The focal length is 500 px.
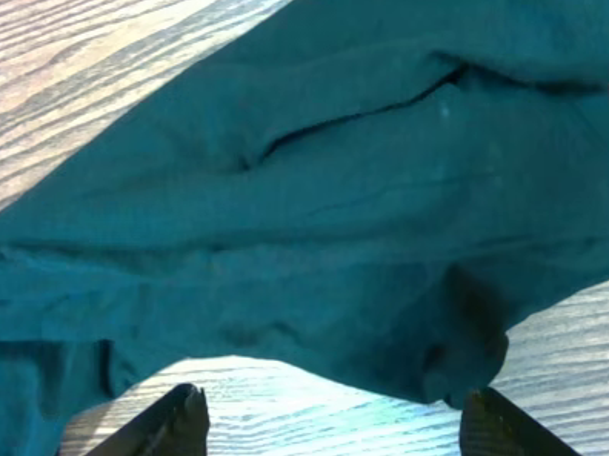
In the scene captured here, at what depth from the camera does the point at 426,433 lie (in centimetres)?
21.5

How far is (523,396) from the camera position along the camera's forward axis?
0.670 ft

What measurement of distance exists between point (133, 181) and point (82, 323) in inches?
2.81

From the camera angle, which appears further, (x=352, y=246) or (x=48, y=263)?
(x=48, y=263)

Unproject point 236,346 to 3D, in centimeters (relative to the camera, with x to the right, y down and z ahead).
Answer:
(-3.0, 5.3, 22.4)

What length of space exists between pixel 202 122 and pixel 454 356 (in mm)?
144

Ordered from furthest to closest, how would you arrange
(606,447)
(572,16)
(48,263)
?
1. (48,263)
2. (606,447)
3. (572,16)

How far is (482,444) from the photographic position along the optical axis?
8.2 cm

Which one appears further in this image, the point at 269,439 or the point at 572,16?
the point at 269,439

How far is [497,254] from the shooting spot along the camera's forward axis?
194 mm

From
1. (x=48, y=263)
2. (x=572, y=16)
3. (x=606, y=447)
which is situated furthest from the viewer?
(x=48, y=263)

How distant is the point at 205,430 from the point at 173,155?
148mm

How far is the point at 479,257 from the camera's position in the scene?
0.644 ft

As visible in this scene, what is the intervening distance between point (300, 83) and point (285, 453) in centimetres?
16.7

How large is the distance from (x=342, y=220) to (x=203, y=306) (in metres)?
0.07

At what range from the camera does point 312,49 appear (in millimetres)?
205

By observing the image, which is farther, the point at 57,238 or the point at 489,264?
the point at 57,238

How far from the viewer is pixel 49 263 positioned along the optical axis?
229 millimetres

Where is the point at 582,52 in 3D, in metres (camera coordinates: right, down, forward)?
(0.101, -0.064, 0.175)

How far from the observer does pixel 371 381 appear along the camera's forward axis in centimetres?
20.9

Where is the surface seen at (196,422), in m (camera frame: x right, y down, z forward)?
(-0.020, 0.036, 0.092)

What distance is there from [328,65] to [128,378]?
0.17 metres

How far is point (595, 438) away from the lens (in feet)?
0.65
